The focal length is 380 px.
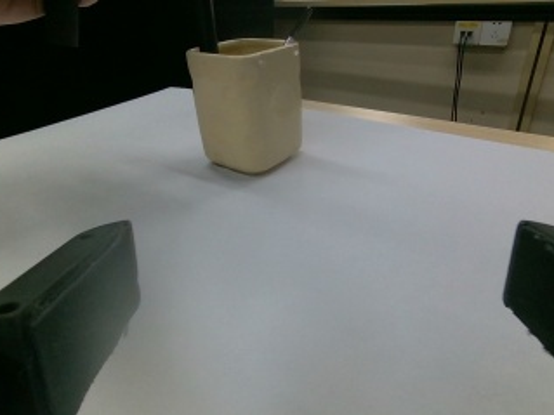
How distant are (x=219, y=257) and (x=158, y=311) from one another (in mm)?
55

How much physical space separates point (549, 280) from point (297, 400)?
0.406ft

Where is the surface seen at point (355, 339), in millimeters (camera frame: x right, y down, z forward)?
(40, 68, 192)

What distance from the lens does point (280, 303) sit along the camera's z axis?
21.7 cm

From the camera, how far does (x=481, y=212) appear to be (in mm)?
277

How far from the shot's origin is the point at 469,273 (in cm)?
22.4

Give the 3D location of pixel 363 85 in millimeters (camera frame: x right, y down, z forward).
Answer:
(364, -509, 1569)

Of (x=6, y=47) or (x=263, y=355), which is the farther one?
(x=6, y=47)

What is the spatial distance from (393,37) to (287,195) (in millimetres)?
1335

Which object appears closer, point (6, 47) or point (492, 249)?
point (492, 249)

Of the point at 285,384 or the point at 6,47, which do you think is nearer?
the point at 285,384

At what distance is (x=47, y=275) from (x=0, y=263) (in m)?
0.26

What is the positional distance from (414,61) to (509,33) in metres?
0.32

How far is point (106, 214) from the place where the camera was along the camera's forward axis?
1.042 feet

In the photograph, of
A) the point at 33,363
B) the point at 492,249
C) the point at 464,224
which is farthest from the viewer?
the point at 464,224

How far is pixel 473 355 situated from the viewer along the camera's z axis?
177 millimetres

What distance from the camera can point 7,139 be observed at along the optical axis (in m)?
0.51

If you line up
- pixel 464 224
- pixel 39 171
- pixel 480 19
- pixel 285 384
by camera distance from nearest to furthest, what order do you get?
1. pixel 285 384
2. pixel 464 224
3. pixel 39 171
4. pixel 480 19

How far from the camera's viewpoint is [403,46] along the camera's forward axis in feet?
4.61

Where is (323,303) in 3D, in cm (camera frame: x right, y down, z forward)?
(2.7, 5.4, 21.4)

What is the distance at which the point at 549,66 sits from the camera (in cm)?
118.8

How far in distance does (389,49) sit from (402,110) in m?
0.24

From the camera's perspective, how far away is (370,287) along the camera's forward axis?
222 millimetres
